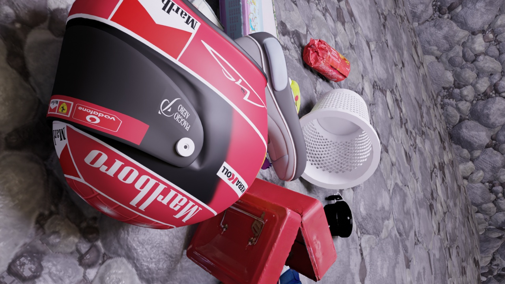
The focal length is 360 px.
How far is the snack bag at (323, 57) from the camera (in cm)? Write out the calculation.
Opposite edges: (305, 45), (347, 76)
Real size: about 14.4 cm
Apparent size = sqrt((347 - 305)^2 + (76 - 45)^2) = 52 px
Depth = focal length * real size / apparent size = 360 * 14.4 / 52 = 99.7 cm
